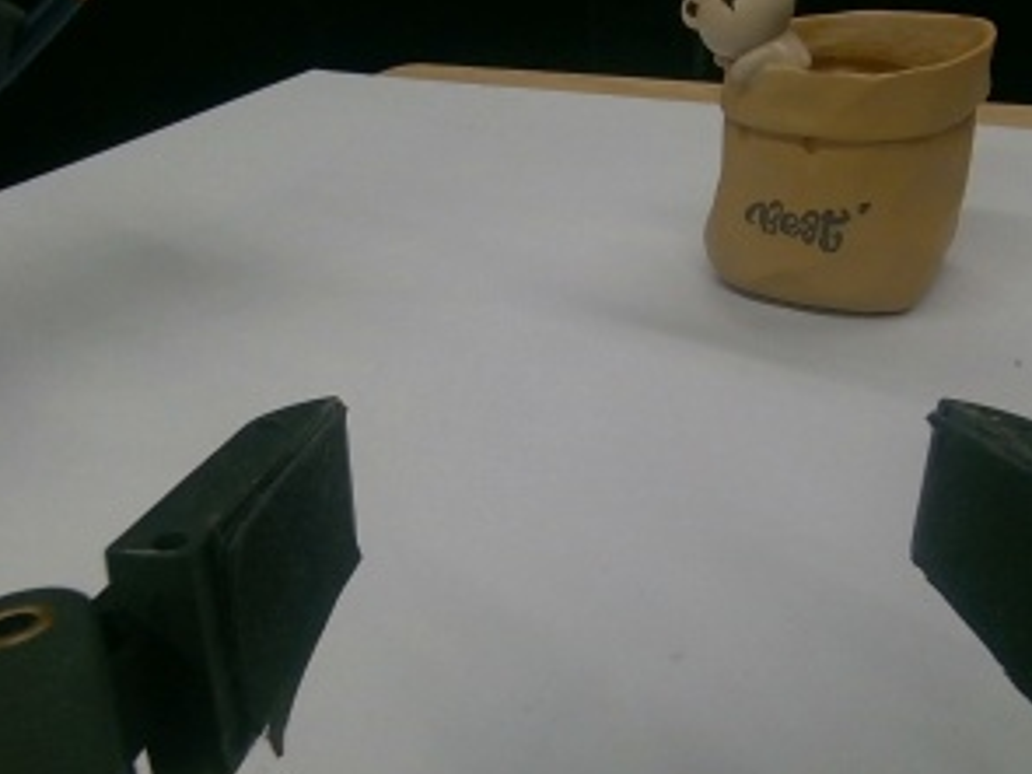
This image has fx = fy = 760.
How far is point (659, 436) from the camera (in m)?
0.218
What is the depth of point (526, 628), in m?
0.172
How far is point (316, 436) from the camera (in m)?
0.086
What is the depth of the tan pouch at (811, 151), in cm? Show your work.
Real size ≈ 7.1 cm
Edge pixels: (726, 141), (966, 171)
Size in the image = √((966 − 726)² + (171 − 141)²) = 242 px
Distance from the camera = focal length × real size ÷ size in the image = 760 × 7.1 ÷ 242 = 22.3 cm
